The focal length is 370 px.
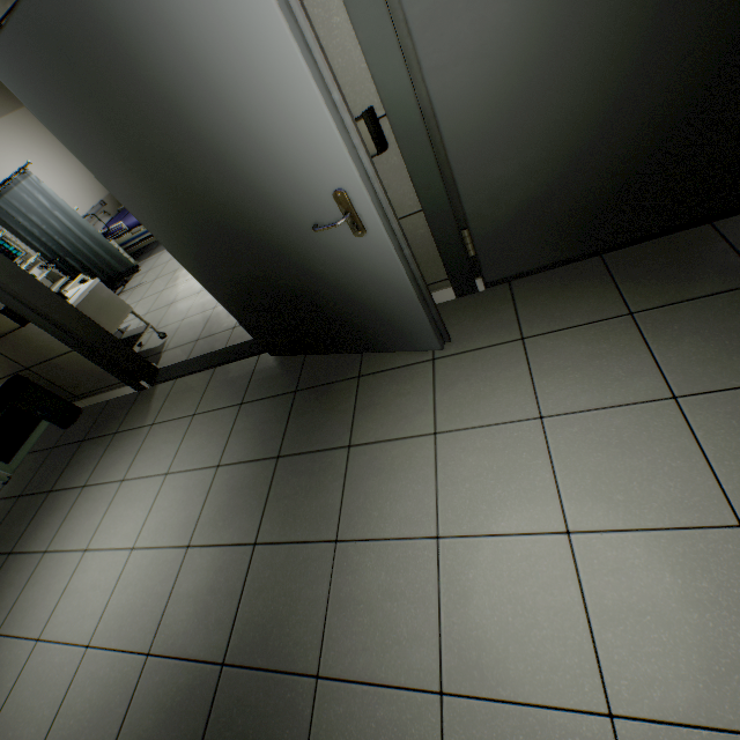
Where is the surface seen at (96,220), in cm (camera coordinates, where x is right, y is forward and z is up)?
(-515, 697, 282)

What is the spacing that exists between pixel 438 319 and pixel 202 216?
1354mm

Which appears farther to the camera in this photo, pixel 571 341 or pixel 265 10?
pixel 571 341

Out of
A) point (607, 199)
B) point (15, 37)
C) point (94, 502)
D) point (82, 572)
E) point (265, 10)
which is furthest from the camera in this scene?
point (94, 502)

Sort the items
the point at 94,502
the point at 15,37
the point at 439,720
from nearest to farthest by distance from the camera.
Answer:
the point at 439,720 → the point at 15,37 → the point at 94,502

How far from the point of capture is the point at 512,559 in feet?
4.60

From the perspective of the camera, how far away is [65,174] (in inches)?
264

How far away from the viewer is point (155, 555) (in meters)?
2.23

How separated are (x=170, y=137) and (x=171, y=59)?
12.7 inches

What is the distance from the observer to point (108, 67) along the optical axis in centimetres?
142

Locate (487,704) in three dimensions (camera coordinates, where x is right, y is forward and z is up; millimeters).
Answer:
(377, 1188, -1075)

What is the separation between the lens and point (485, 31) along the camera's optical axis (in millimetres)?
1438

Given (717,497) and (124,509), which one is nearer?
(717,497)

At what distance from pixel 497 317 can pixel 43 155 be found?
332 inches

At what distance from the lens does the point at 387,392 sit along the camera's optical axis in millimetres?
2199

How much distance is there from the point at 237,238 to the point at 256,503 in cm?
147

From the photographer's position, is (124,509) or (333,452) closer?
(333,452)

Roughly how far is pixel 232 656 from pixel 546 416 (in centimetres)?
177

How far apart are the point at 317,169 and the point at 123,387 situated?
3285 mm

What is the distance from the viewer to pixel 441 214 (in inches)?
79.0

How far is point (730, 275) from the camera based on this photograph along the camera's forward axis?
170 centimetres

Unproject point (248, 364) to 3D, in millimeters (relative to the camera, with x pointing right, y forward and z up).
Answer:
(-1016, 3082, 43)

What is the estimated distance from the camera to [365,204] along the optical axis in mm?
1538
